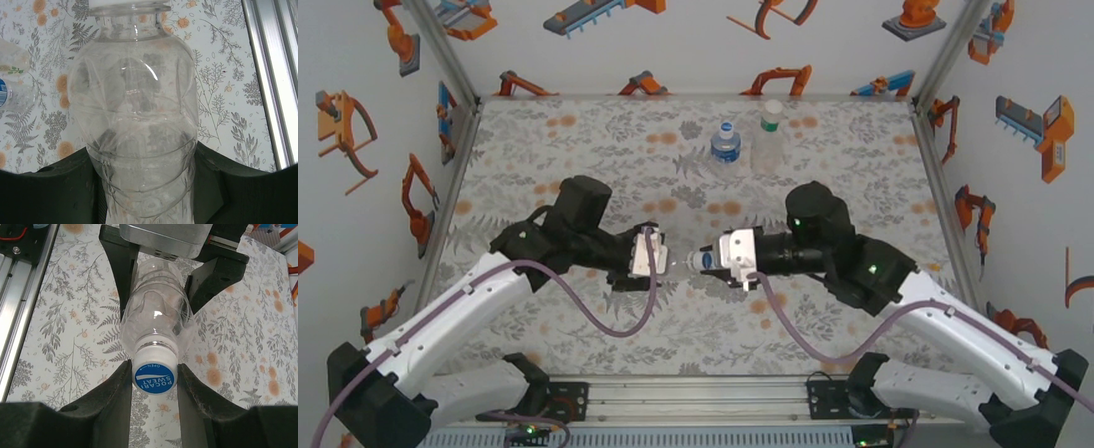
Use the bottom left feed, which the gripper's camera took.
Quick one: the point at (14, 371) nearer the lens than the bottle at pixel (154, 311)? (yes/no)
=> no
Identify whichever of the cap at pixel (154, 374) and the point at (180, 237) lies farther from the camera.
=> cap at pixel (154, 374)
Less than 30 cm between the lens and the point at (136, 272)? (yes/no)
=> yes
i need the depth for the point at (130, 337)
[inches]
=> 7.0
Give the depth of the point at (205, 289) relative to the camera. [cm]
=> 18.7
